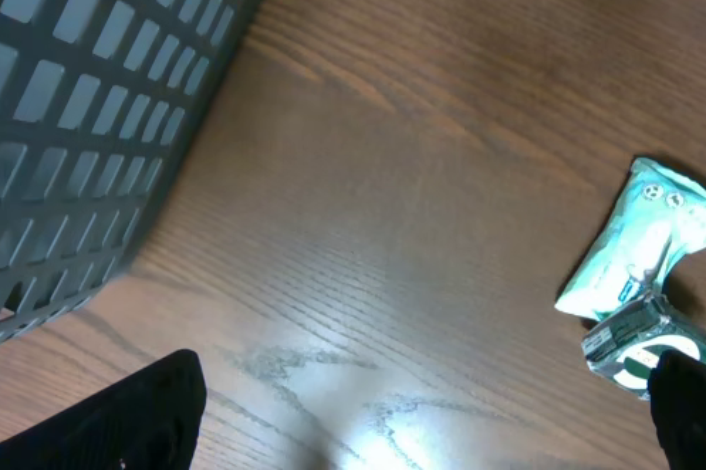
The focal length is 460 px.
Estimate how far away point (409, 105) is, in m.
0.339
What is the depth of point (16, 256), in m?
0.206
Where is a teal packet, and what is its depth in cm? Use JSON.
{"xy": [669, 220], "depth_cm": 31.0}
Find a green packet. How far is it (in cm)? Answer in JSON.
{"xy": [648, 328], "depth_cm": 28.9}
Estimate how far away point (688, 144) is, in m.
0.337
